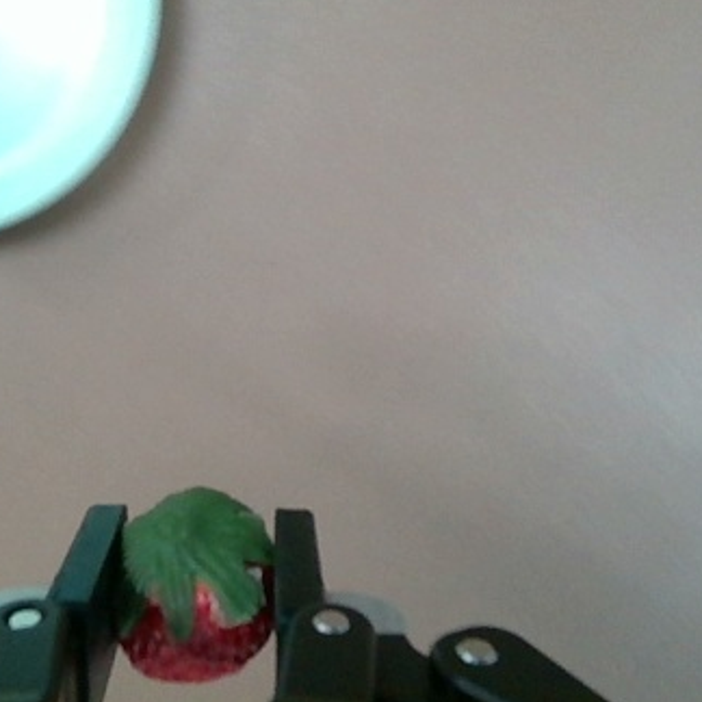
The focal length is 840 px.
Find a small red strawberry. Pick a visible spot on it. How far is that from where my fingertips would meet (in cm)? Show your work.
Where the fingertips would meet: at (198, 588), depth ≈ 16.4 cm
Small red strawberry: at (198, 553), depth ≈ 13.5 cm
Forward = object depth − fingertip depth = 13.5 − 16.4 = -2.9 cm
Right of the fingertips ≈ 0.2 cm
Down from the fingertips ≈ -1.7 cm
Distance = √(forward² + right² + down²) = √((-2.9)² + 0.2² + (-1.7)²) = 3.4 cm
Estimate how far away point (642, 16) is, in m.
0.341
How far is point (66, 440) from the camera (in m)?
0.378
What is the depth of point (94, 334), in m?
0.372
